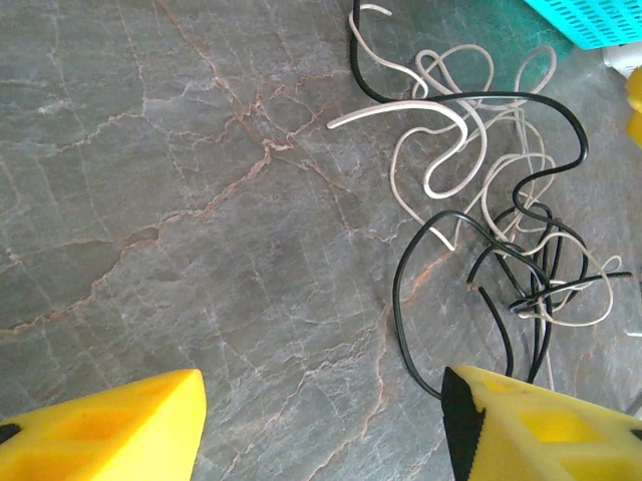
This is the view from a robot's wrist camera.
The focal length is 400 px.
<question>Seen from the camera, which is farther off, pixel (180,36) or pixel (387,413)?</question>
<answer>pixel (387,413)</answer>
<question>Please report the distance between the lens and pixel (316,258).</question>
<answer>about 16.4 cm</answer>
<question>Does the camera see pixel (530,201) at a greater distance than pixel (294,202)? Reply YES or NO.</question>
<answer>YES</answer>
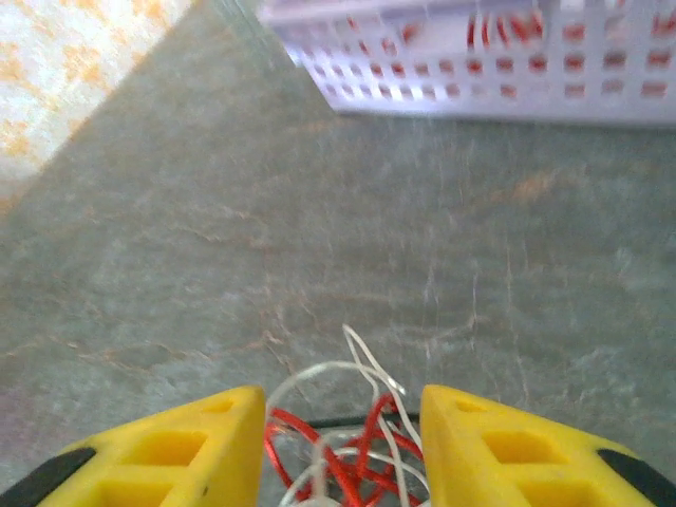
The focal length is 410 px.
<question>Please report the distance between the lens and pixel (167,217).</question>
<answer>about 32.1 cm</answer>
<question>Does the camera see pixel (110,311) at a greater distance than pixel (386,271)? Reply YES or NO.</question>
<answer>YES</answer>
